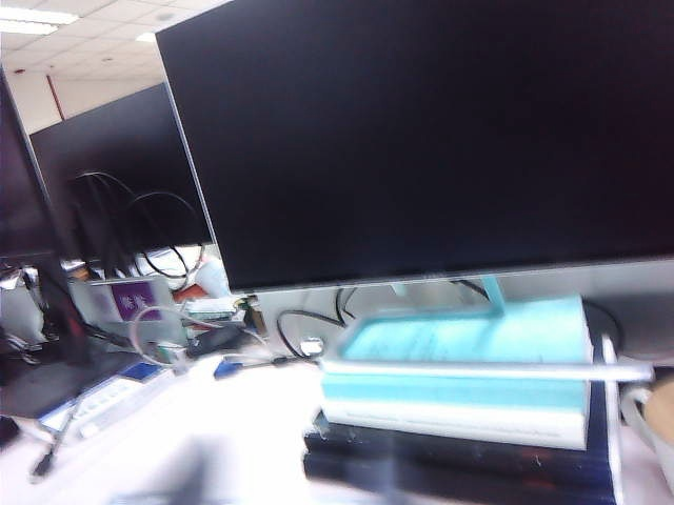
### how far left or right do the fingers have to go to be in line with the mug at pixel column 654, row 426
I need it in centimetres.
Right 24.0 cm

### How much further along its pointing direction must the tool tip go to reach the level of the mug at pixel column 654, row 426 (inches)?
Around 7.2 in

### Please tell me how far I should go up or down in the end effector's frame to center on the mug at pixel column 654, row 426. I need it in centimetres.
Down 22.0 cm

